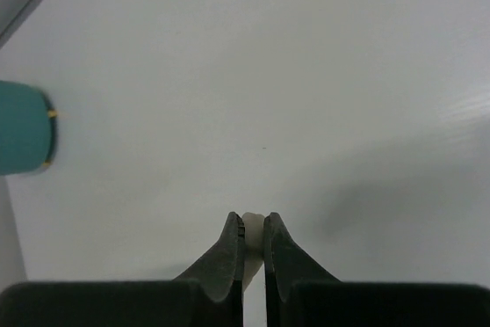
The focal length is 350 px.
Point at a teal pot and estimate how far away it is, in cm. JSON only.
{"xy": [14, 139], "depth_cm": 49.2}
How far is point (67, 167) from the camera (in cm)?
54.0
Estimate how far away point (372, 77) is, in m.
0.275
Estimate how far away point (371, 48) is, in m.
0.274
